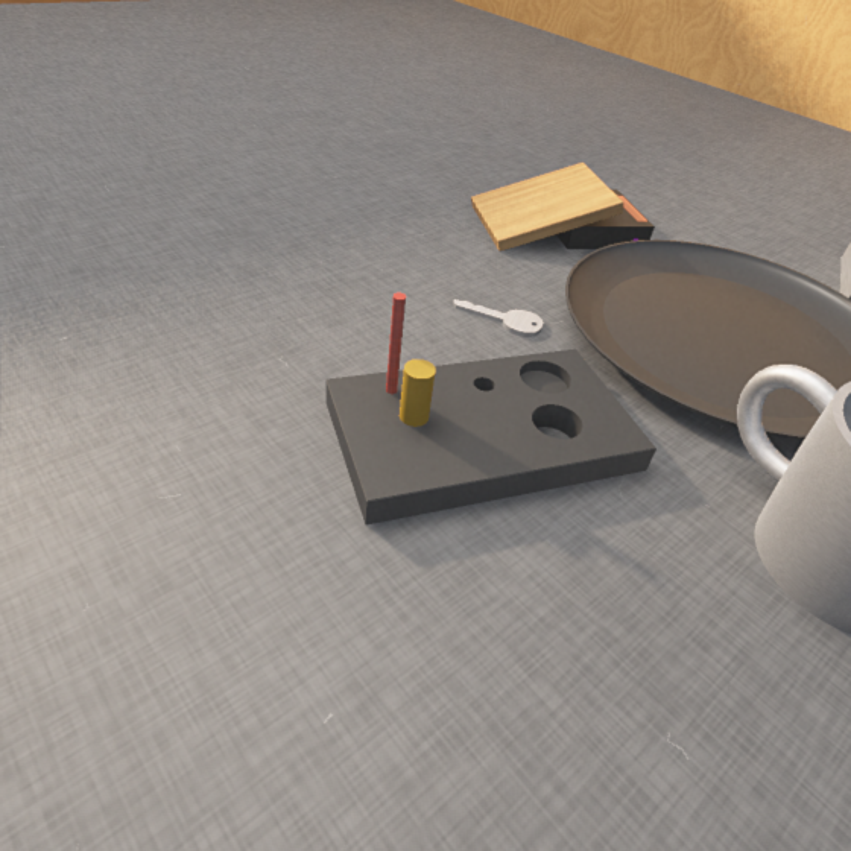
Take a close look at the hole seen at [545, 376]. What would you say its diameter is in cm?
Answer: 2.6 cm
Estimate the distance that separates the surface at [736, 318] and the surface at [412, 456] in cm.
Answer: 25.5 cm
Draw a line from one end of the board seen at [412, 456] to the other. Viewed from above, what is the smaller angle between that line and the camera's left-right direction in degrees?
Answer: 18°
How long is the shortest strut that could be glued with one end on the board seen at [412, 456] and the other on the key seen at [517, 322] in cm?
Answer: 3.3 cm
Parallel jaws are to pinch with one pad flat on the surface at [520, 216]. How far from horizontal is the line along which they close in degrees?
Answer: 72°
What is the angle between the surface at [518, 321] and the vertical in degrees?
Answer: 89°
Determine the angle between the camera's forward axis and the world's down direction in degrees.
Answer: 48°
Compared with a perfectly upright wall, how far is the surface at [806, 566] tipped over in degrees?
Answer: 4°
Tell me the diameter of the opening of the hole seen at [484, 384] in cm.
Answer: 1.1 cm
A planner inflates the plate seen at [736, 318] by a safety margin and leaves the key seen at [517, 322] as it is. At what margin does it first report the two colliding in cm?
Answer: 1.6 cm
